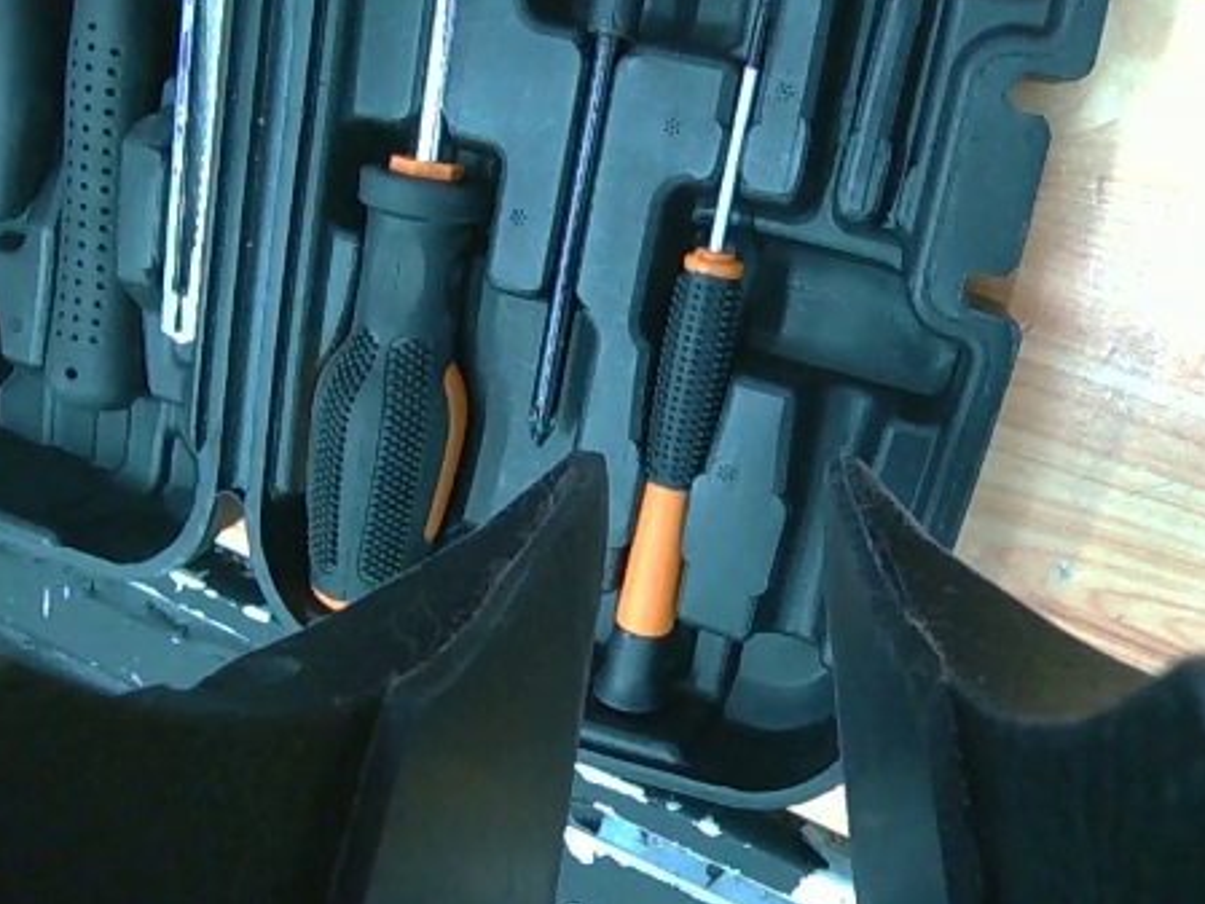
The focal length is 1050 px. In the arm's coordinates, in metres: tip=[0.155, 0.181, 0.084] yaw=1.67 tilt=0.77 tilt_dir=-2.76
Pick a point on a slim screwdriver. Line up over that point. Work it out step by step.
Slim screwdriver: at (701, 333)
Where the gripper would land: (790, 420)
Offset right in the picture ~ -0.017 m
Offset up in the picture ~ 0.016 m
Picture right, in the arm's axes = (cos(yaw), sin(yaw)) = (cos(1.67), sin(1.67)) = (-0.099, 0.995)
Picture up, in the arm's axes = (-sin(yaw), cos(yaw)) = (-0.995, -0.099)
Move = offset right * picture right + offset up * picture up = -0.017 * (-0.099, 0.995) + 0.016 * (-0.995, -0.099) = (-0.014, -0.018) m
New position = tip + move = (0.155, 0.181) + (-0.014, -0.018) = (0.141, 0.163) m
Distance to move = sqrt((-0.014)**2 + (-0.018)**2) = 0.023 m
Lined up before the move (within 0.02 m)? 0.023 >= 0.02, so no
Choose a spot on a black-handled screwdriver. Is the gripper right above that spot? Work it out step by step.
Black-handled screwdriver: at (116, 46)
Where the gripper would land: (790, 420)
Offset right in the picture ~ -0.152 m
Offset up in the picture ~ 0.074 m
Picture right, in the arm's axes = (cos(yaw), sin(yaw)) = (cos(1.67), sin(1.67)) = (-0.099, 0.995)
Picture up, in the arm's axes = (-sin(yaw), cos(yaw)) = (-0.995, -0.099)
Move = offset right * picture right + offset up * picture up = -0.152 * (-0.099, 0.995) + 0.074 * (-0.995, -0.099) = (-0.059, -0.159) m
New position = tip + move = (0.155, 0.181) + (-0.059, -0.159) = (0.096, 0.022) m
Distance to move = sqrt((-0.059)**2 + (-0.159)**2) = 0.170 m
Lined up (within 0.02 m)? 0.170 >= 0.02, so no
